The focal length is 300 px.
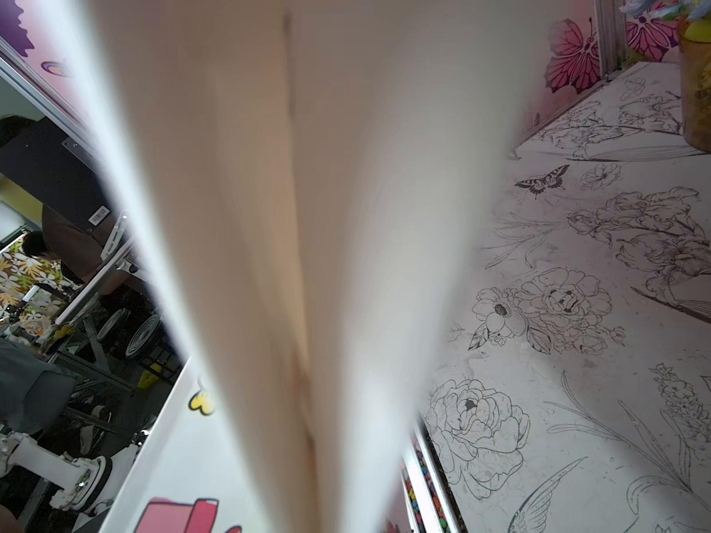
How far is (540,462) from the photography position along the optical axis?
38.7 cm

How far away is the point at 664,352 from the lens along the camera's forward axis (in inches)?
15.44

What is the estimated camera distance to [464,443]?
438mm

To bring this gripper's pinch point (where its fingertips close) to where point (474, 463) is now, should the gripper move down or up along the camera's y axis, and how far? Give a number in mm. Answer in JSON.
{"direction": "down", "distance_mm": 192}

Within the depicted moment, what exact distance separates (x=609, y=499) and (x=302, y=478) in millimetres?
423

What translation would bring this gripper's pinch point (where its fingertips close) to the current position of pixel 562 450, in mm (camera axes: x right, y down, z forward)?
(249, 151, 289)

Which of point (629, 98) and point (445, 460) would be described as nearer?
point (445, 460)

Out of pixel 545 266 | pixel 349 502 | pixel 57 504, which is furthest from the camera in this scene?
pixel 57 504

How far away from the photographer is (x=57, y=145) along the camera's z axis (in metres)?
0.624

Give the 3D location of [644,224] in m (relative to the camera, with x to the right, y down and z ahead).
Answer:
(0.417, -0.057, 0.489)

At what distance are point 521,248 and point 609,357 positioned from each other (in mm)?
210

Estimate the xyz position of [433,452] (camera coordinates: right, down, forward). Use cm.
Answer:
(10.9, 24.9, 45.1)

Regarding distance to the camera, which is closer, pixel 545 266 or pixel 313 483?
pixel 313 483

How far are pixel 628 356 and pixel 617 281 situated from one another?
0.345 feet

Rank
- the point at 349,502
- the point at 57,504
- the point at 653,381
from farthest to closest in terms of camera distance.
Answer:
1. the point at 57,504
2. the point at 653,381
3. the point at 349,502

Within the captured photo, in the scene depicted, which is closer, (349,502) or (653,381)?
(349,502)

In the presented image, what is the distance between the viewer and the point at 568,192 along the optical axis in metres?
0.590

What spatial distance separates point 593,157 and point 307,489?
740 millimetres

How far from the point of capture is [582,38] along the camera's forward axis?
720 mm

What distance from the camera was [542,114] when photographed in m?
0.793

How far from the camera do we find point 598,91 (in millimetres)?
699

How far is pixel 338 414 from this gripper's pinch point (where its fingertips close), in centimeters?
1.2

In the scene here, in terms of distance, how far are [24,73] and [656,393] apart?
3.475 ft

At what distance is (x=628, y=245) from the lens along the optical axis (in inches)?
19.00

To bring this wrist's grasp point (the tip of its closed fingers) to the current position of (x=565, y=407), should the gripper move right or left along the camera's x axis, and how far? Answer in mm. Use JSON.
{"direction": "right", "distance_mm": 267}

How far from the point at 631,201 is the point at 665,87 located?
0.882ft

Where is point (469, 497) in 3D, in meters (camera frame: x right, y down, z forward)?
(0.140, 0.271, 0.400)
